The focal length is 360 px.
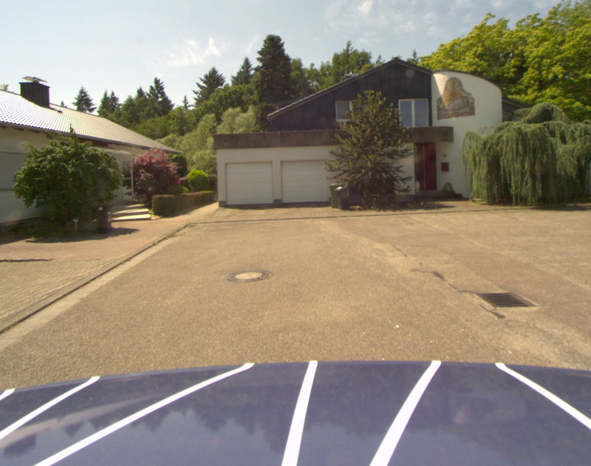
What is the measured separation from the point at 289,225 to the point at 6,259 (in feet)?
24.9

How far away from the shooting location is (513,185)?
12.8m

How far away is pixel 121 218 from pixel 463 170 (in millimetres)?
15655

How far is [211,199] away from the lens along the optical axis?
2751cm

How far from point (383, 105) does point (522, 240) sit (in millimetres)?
12026

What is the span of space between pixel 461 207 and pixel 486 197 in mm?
1069

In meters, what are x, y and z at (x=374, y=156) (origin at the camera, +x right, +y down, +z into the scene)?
(3.88, -3.73, 17.10)

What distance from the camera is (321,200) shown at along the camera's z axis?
703 inches

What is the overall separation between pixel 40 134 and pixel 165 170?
5.56m

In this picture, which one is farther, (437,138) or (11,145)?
(437,138)

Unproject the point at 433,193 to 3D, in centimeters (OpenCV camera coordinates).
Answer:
(684, -194, 1740)

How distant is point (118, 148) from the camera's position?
20.0m

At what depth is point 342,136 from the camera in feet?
54.0

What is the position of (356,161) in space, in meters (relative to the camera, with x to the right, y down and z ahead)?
(2.73, -3.15, 15.59)

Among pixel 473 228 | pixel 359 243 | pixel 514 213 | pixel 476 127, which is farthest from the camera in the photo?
pixel 476 127

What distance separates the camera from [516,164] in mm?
12528

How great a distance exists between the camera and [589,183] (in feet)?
49.9

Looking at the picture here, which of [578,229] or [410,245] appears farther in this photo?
[578,229]

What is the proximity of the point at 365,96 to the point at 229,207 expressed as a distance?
8396 mm

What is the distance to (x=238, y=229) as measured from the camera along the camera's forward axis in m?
12.6

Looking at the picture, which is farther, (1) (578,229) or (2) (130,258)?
(1) (578,229)

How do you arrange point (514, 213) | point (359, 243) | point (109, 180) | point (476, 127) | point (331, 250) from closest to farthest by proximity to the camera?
1. point (331, 250)
2. point (359, 243)
3. point (109, 180)
4. point (514, 213)
5. point (476, 127)

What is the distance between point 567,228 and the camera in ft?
31.3
